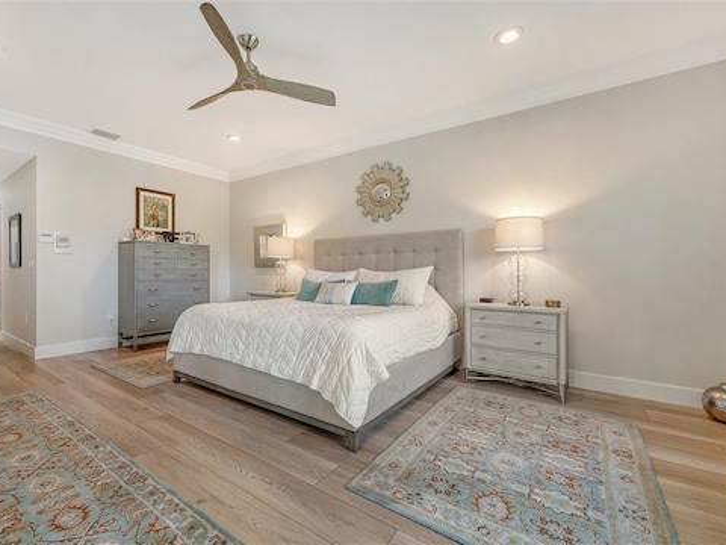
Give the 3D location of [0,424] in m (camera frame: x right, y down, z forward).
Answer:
(-2.46, 1.03, 2.10)

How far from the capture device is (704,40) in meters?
2.83

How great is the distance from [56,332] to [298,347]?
12.0ft

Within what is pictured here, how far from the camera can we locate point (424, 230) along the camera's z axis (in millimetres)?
4006

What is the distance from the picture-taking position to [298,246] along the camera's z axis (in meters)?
5.07

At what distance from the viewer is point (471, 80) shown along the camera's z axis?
10.5ft

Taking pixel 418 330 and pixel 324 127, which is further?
pixel 324 127

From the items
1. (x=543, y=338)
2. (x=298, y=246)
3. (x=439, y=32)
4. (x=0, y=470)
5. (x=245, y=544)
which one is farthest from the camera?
(x=298, y=246)

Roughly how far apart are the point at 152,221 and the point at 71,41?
282cm

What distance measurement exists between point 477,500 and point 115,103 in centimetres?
442

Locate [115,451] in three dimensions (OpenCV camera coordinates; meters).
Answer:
(-1.44, 1.03, 1.87)

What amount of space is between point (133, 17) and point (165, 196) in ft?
10.5

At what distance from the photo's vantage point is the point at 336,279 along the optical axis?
13.0 ft

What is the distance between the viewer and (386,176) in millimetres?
4281

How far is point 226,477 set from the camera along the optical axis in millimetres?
1730

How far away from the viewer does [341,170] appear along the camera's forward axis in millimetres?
4669

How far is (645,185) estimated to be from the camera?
3.08 m

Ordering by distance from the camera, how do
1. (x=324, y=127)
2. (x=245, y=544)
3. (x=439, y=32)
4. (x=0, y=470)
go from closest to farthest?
(x=245, y=544), (x=0, y=470), (x=439, y=32), (x=324, y=127)

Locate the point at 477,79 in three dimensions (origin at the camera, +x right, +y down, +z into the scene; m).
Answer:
(0.97, -1.70, 3.19)

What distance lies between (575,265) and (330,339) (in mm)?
2437

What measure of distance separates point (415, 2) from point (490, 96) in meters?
1.55

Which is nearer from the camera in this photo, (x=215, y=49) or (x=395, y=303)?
(x=215, y=49)

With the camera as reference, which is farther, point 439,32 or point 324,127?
point 324,127
